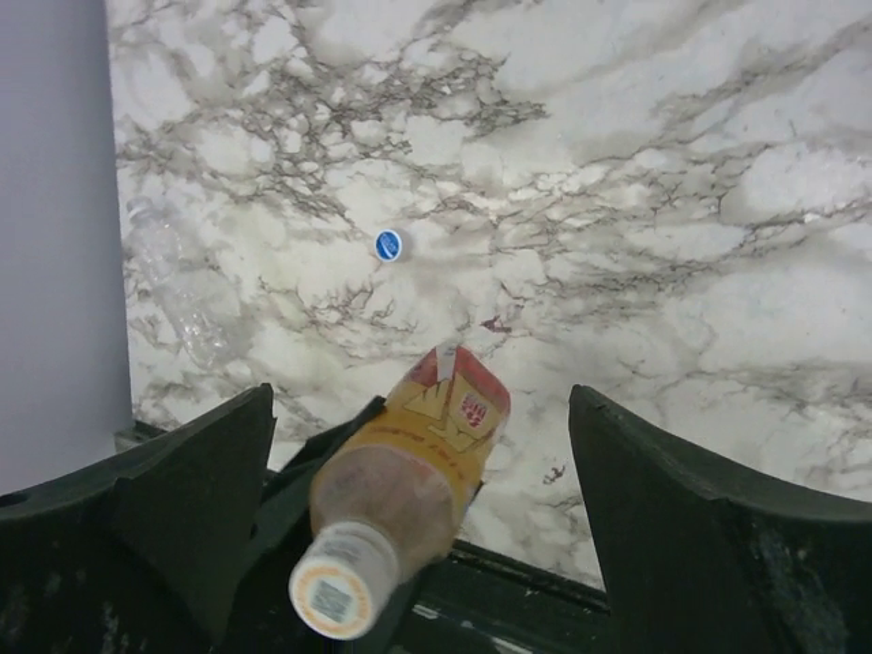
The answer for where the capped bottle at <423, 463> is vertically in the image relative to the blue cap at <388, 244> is down.
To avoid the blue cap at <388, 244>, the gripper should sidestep right.
